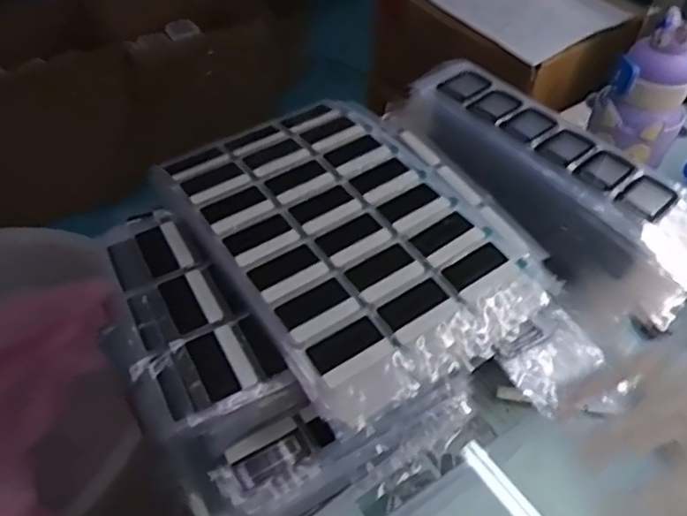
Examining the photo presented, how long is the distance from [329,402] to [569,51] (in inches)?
25.97

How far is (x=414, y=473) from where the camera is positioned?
46.8 centimetres

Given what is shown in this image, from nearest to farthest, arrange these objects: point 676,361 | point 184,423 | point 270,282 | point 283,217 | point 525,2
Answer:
1. point 184,423
2. point 270,282
3. point 283,217
4. point 676,361
5. point 525,2

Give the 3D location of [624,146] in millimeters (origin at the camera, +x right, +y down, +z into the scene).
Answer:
(291, -115, 606)

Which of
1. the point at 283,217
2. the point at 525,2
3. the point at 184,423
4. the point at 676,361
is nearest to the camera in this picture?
the point at 184,423

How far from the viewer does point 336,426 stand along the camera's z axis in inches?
15.26

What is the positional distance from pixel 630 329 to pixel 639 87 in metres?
0.245

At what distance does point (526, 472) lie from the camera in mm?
479

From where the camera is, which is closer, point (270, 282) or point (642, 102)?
point (270, 282)

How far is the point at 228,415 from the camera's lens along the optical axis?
1.321ft

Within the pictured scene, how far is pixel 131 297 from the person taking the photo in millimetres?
460

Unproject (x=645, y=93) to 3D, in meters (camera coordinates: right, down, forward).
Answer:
(0.301, -0.165, 0.586)

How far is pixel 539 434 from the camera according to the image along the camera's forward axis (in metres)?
0.501

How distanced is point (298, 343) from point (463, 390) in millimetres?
159

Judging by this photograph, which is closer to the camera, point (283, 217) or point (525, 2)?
point (283, 217)

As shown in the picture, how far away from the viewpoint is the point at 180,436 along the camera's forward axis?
39.3cm

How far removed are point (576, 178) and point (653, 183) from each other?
0.063 m

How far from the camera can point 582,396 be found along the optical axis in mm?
526

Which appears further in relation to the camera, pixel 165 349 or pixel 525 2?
pixel 525 2

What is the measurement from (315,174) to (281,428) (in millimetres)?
217

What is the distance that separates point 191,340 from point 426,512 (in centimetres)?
22.2

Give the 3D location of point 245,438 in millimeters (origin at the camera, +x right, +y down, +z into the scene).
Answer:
(-72, 133, 433)

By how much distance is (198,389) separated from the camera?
39.9cm
